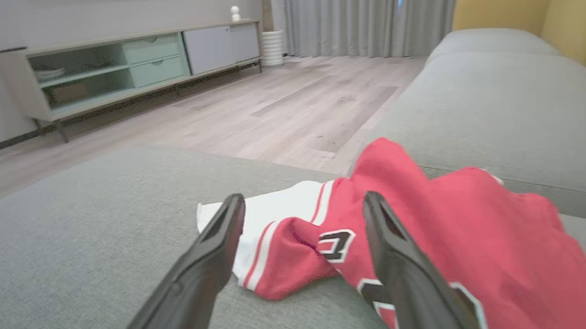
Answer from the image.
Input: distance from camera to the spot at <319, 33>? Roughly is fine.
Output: Somewhere near 360 centimetres.
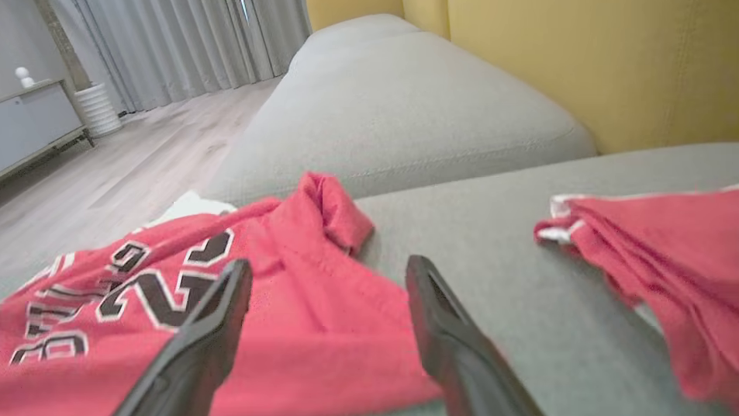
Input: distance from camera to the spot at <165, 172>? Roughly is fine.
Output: Somewhere near 175 centimetres.
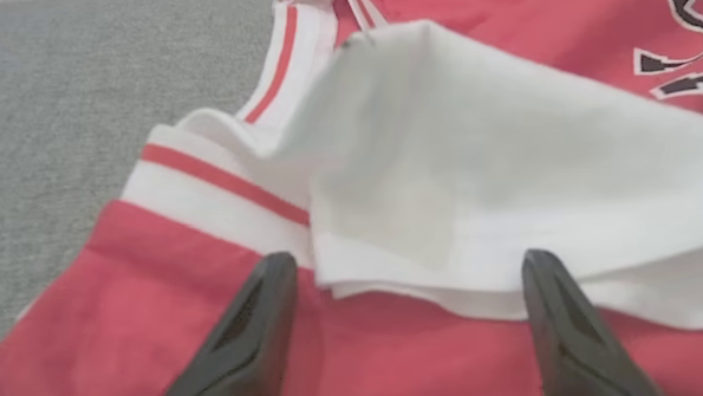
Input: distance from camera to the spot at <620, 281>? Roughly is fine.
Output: Somewhere near 10 centimetres.
